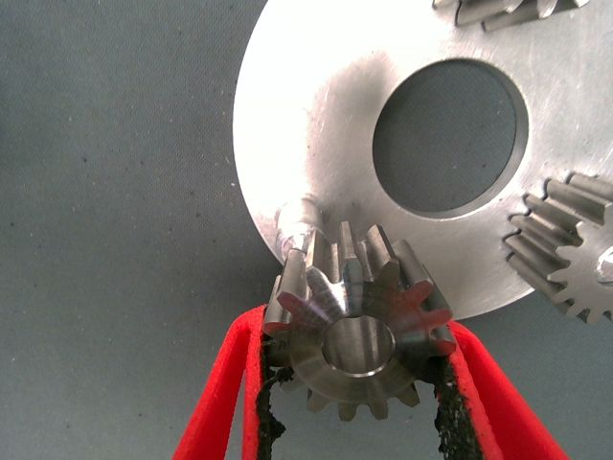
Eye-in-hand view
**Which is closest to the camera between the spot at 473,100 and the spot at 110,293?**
the spot at 473,100

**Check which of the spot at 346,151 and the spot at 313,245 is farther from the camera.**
the spot at 346,151

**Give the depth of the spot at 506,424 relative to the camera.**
0.07 m

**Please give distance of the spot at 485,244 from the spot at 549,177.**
0.03 m

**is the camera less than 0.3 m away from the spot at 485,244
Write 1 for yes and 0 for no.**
1

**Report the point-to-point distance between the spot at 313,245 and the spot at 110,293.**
0.10 m

